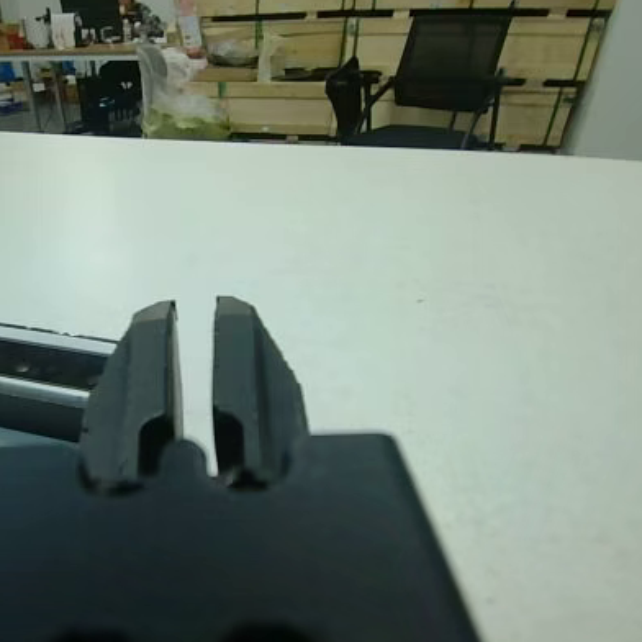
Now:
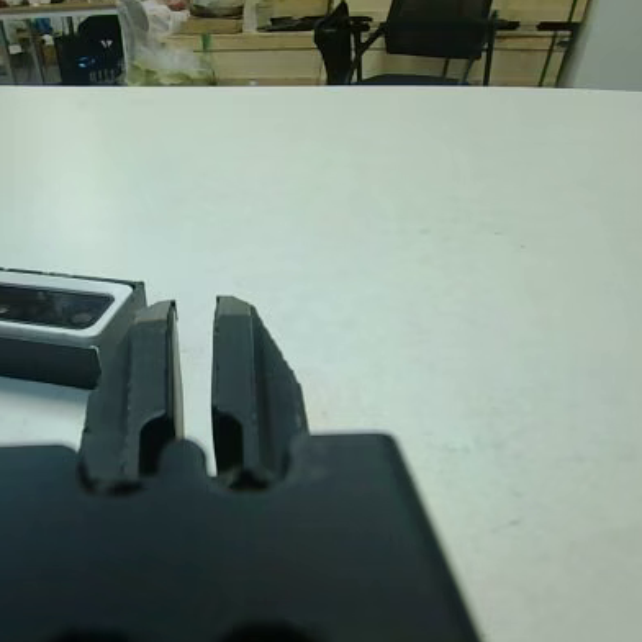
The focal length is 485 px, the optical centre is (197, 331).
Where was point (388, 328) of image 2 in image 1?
[381, 398]
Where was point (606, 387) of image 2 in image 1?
[581, 466]
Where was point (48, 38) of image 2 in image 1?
[71, 78]
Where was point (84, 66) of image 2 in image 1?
[104, 106]
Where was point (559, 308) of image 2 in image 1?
[541, 385]
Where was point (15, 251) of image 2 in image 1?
[35, 304]
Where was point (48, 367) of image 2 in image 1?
[63, 425]
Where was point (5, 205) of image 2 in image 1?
[27, 257]
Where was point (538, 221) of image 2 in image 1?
[527, 295]
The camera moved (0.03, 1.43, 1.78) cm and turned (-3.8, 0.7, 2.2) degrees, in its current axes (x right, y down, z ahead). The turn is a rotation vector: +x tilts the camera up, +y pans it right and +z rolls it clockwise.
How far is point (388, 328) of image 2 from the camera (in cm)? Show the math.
Same point in image 1: (381, 398)
Lens distortion: small
Without the rotation = (381, 398) rotated by (3.8, -0.7, -2.2) degrees = (375, 358)
Disparity in y = 358 - 328 = 30 px
Pixels from centre = 358 - 331 = 27 px
Depth = (focal length · move down - pixels from centre · move ahead) / disparity = (485 · 1.43 - 27 · 1.78) / 30 = (693.55 - 48.06) / 30 = 645.49 / 30 = 21.5 cm
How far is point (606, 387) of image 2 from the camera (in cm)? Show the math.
Same point in image 1: (581, 466)
Lens distortion: small
Without the rotation = (581, 466) rotated by (3.8, -0.7, -2.2) degrees = (570, 417)
Disparity in x = 570 - 606 = -36 px
Pixels from centre = 570 - 197 = 373 px
Depth = (focal length · move right - pixels from centre · move ahead) / disparity = (485 · 0.03 - 373 · 1.78) / (-36) = (14.55 - 663.94) / (-36) = -649.39 / (-36) = 18.0 cm
